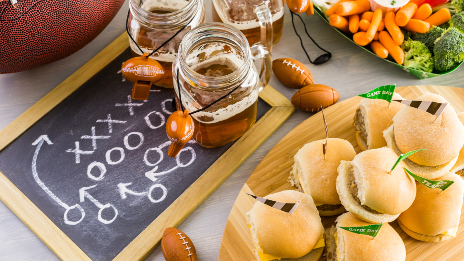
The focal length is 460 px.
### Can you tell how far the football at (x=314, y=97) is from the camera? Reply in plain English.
The camera sees the football at (x=314, y=97) at a depth of 505 mm.

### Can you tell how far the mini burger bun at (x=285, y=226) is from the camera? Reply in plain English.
The camera sees the mini burger bun at (x=285, y=226) at a depth of 410 mm.

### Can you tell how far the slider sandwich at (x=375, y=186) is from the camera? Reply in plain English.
The camera sees the slider sandwich at (x=375, y=186) at a depth of 403 mm.

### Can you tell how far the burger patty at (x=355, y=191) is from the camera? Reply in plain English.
The camera sees the burger patty at (x=355, y=191) at a depth of 420 mm.

